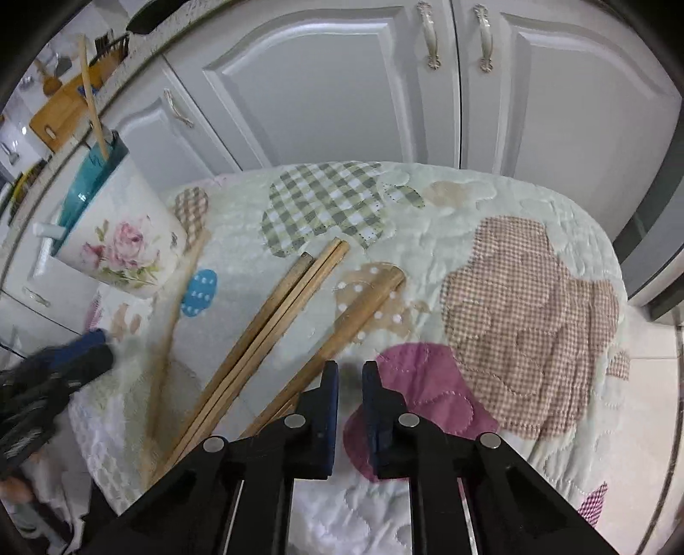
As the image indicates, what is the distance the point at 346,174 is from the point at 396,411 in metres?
0.18

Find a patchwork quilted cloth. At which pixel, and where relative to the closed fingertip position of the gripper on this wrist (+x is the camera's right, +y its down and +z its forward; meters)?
(535, 299), offset (0.105, -0.038, -0.010)

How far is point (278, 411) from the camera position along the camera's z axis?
13.0cm

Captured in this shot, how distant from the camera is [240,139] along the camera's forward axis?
16.26 inches

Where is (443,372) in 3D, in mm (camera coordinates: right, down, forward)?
(49, 34, 121)

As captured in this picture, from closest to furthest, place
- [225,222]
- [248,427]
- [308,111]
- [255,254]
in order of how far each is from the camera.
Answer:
1. [248,427]
2. [255,254]
3. [225,222]
4. [308,111]

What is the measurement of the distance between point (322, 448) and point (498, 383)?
91 millimetres

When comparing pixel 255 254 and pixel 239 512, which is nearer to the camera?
pixel 239 512

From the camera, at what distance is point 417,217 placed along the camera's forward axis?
159 mm

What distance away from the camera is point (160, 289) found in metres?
0.21

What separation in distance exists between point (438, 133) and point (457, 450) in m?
0.43

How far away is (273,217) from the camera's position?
196 mm

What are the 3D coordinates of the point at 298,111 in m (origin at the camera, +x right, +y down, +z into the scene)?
(-0.076, -0.316, 0.346)

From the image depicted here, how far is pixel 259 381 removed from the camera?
14.5 centimetres

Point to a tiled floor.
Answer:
[650,376]

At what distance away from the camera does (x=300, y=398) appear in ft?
0.31

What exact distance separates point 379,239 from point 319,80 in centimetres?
32.2

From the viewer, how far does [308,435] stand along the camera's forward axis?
0.07m

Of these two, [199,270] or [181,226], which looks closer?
[199,270]
